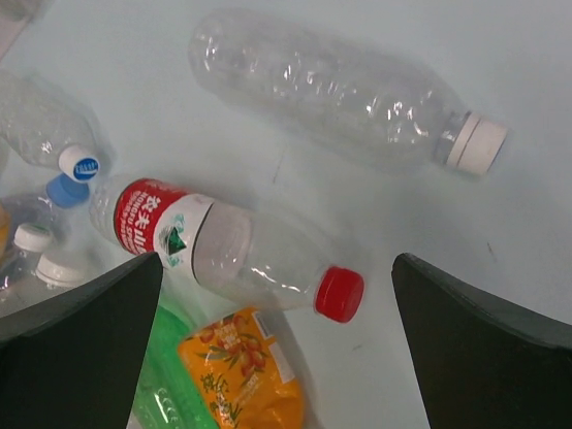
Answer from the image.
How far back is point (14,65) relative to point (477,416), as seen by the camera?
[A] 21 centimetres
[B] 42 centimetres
B

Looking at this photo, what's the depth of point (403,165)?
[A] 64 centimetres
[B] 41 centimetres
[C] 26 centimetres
C

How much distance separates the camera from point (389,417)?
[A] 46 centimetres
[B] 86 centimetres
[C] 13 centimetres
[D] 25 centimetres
D

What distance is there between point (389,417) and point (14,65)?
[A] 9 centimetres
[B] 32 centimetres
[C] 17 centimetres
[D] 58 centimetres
D

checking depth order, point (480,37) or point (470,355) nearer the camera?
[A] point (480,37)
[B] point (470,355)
B

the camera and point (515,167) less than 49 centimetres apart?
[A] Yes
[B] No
A

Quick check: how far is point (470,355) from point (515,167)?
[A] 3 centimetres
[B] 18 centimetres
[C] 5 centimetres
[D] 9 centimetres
B

